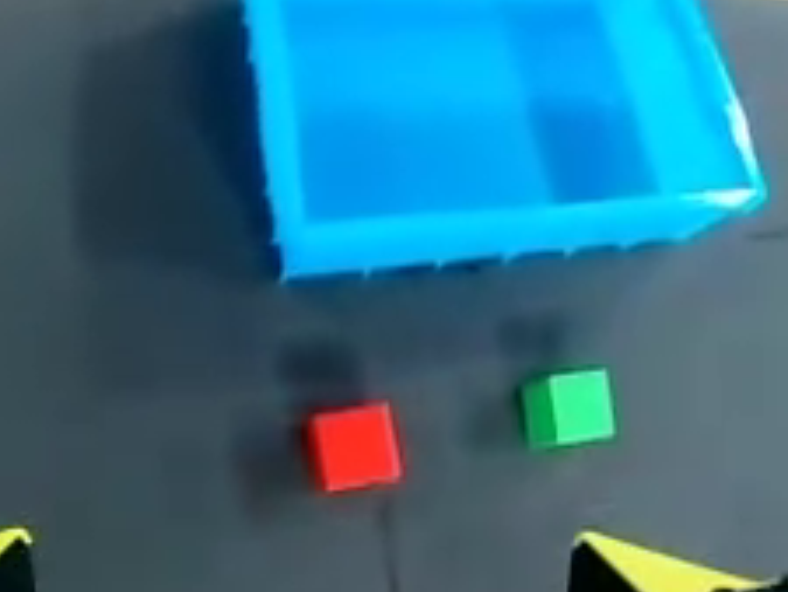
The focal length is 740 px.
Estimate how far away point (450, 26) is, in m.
0.371
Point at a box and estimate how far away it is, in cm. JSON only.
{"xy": [495, 229], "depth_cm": 27.8}
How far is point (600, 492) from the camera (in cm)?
31.3
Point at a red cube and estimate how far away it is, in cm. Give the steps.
Location: (351, 446)
Edges: (309, 455), (395, 443)
Apparent size = sqrt((395 - 309)^2 + (455 - 443)^2) = 87 px
True size: about 3.4 cm
Depth = focal length * true size / apparent size = 740 * 3.4 / 87 = 28.9 cm
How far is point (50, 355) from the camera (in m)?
0.303
